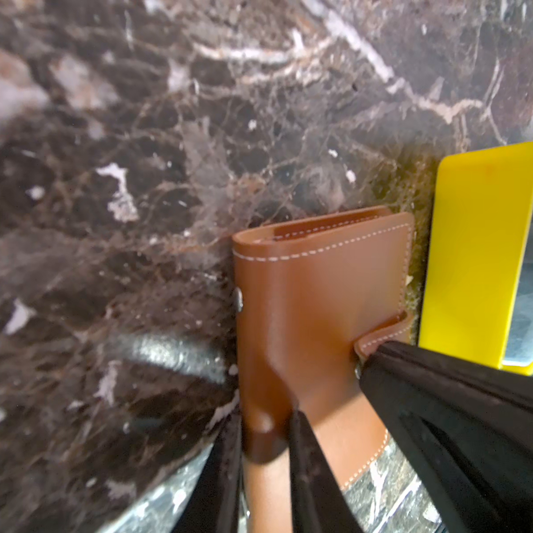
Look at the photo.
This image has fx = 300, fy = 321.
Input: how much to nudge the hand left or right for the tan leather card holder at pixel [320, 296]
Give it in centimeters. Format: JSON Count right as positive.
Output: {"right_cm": 1.8}
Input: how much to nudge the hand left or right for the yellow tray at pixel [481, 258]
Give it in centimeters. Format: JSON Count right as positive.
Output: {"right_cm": 9.8}
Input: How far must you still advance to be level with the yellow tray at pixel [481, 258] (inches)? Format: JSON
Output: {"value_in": 2.2}
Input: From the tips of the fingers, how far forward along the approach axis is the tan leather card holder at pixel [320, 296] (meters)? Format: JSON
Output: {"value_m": 0.012}
